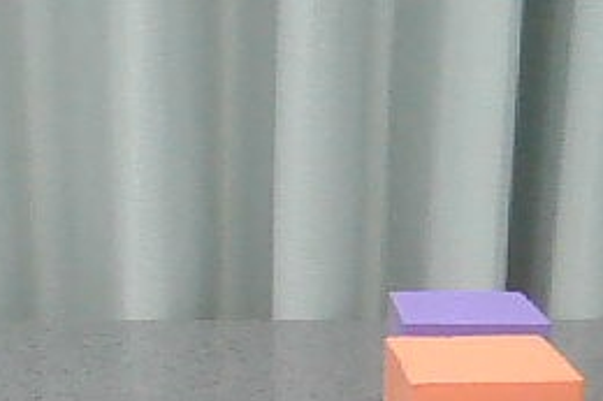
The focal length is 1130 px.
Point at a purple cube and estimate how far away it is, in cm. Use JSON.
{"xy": [413, 311], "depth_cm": 49.4}
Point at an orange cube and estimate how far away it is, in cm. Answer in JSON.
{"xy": [446, 381], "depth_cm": 38.5}
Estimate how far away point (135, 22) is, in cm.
67.0
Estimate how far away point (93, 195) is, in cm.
72.3
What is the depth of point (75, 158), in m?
0.720
